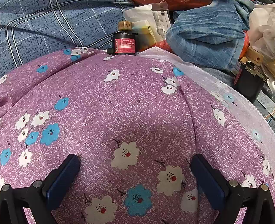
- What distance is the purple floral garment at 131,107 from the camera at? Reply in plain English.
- The purple floral garment at 131,107 sits about 142 millimeters away.
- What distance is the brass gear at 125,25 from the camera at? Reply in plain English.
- The brass gear at 125,25 sits about 263 millimeters away.
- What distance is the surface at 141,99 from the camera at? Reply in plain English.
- The surface at 141,99 sits about 150 millimeters away.
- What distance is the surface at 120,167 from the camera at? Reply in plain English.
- The surface at 120,167 sits about 99 millimeters away.
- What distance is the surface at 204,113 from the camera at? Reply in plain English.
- The surface at 204,113 sits about 129 millimeters away.
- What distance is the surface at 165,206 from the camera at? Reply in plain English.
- The surface at 165,206 sits about 77 millimeters away.
